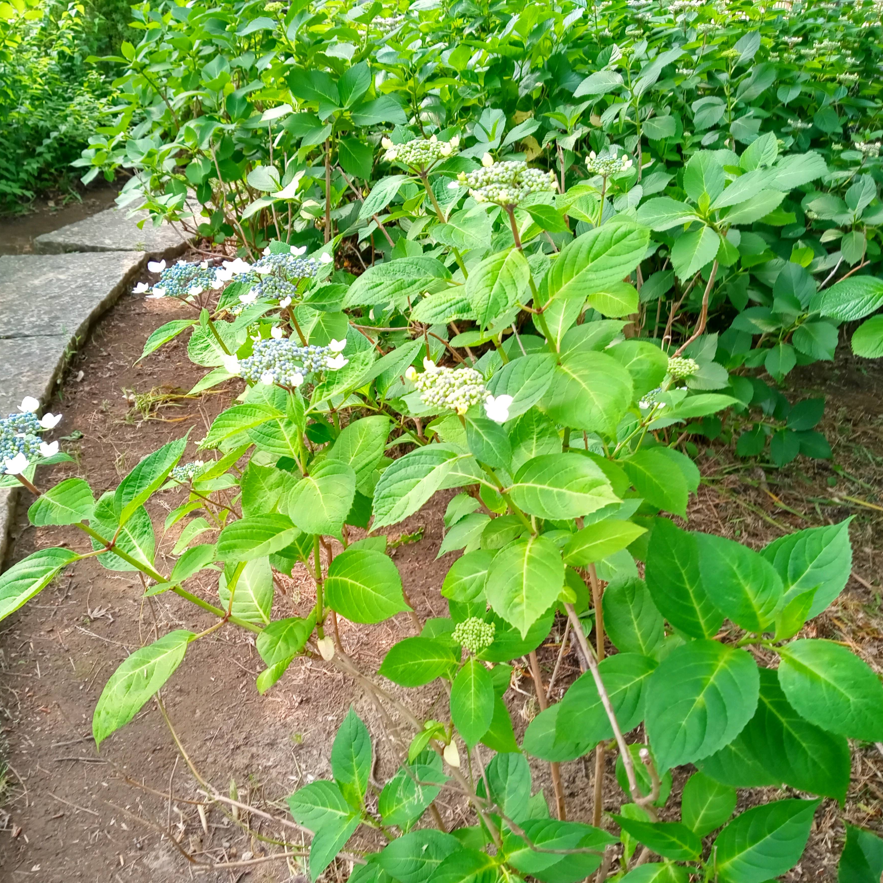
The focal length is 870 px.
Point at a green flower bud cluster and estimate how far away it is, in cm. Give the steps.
Location: (506, 181)
Edge pixels: (458, 181), (555, 181)
Size in pixels = 555 − 458 = 97 px
Actual size ≈ 9.6 cm
Distance from the camera = focal length × actual size ÷ size in pixels = 870 × 9.6 ÷ 97 = 86.1 cm
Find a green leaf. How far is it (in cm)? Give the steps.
Location: (700, 701)
Edge pixels: (658, 761), (736, 649)
Size in pixels = √((736 − 658)² + (761 − 649)²) = 136 px
Actual size ≈ 10.9 cm
Distance from the camera = focal length × actual size ÷ size in pixels = 870 × 10.9 ÷ 136 = 69.7 cm
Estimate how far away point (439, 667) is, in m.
0.930
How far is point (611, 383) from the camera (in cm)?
80.9
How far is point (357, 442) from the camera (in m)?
1.024
